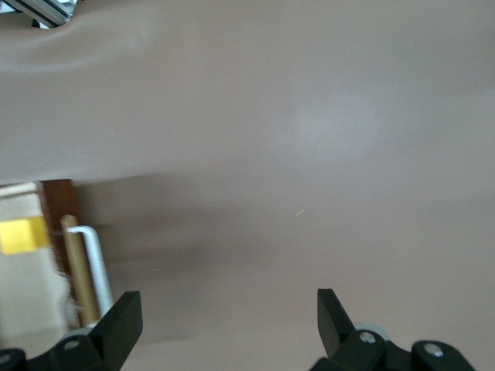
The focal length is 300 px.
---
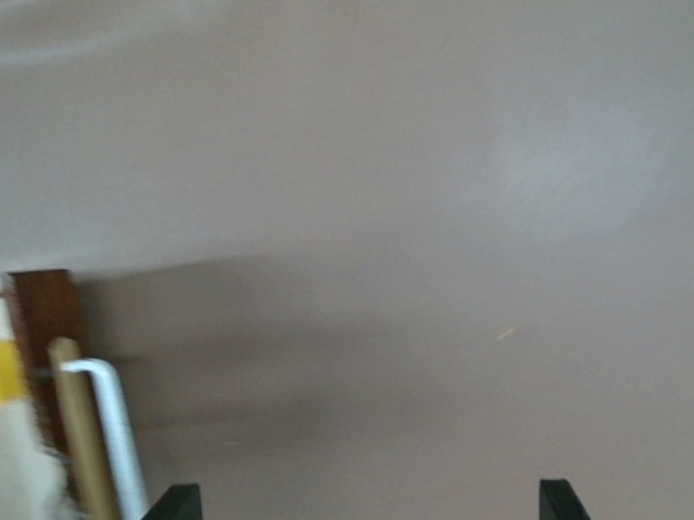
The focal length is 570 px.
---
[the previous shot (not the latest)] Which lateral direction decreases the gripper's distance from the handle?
Left.
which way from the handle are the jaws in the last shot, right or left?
Right.
